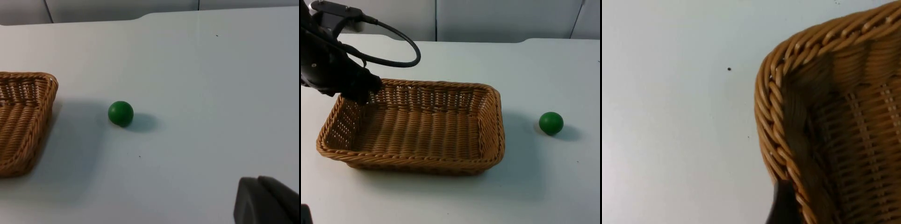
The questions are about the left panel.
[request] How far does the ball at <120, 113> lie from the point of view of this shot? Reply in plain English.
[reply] In this image, the depth of the ball at <120, 113> is roughly 47.5 cm.
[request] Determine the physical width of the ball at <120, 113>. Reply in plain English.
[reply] A grasp on the ball at <120, 113> requires a jaw opening of about 4.3 cm.
